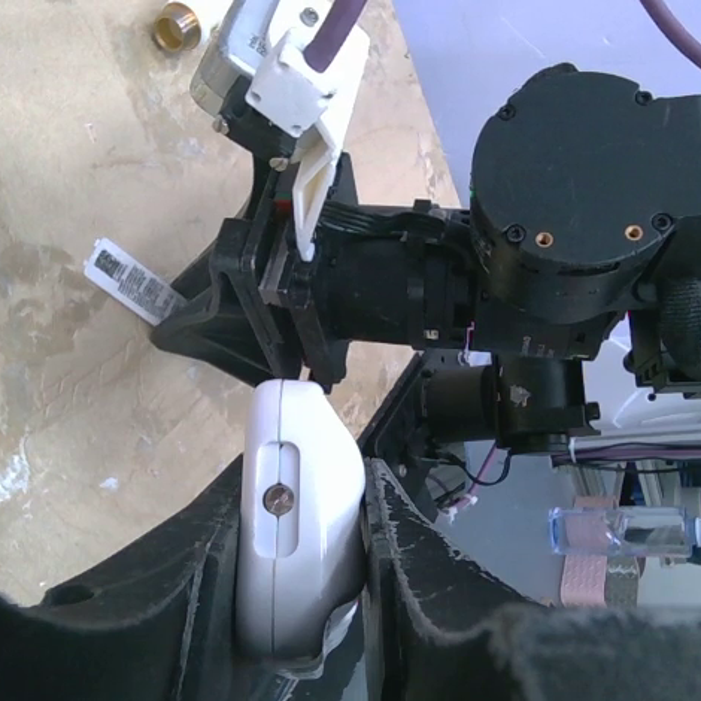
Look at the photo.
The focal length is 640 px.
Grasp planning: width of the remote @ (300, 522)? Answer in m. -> 0.019 meters
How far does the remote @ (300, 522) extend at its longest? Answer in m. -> 0.046 meters
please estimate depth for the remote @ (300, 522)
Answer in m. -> 0.102 meters
